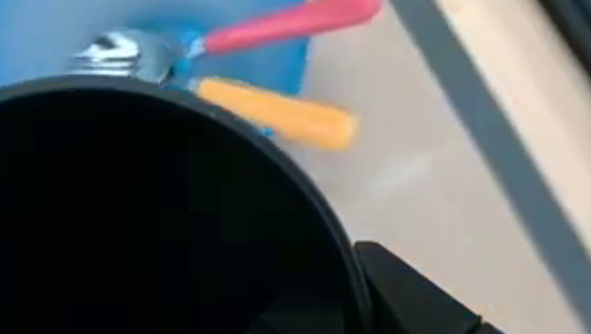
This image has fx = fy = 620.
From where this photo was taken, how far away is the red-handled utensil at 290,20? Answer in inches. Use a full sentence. Relative to the camera, the red-handled utensil at 290,20 sits at a depth of 11.3 inches.
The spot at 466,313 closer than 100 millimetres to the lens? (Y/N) Y
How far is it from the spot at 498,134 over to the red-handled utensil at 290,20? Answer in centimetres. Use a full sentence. The Euclidean distance from the spot at 498,134 to the red-handled utensil at 290,20 measures 14.4 centimetres.
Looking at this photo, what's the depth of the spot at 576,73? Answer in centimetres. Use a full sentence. Looking through the camera, the spot at 576,73 is about 36.0 centimetres away.
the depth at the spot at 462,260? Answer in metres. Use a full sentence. Looking through the camera, the spot at 462,260 is about 0.338 metres away.
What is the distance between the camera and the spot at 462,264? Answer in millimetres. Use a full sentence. The camera is separated from the spot at 462,264 by 338 millimetres.
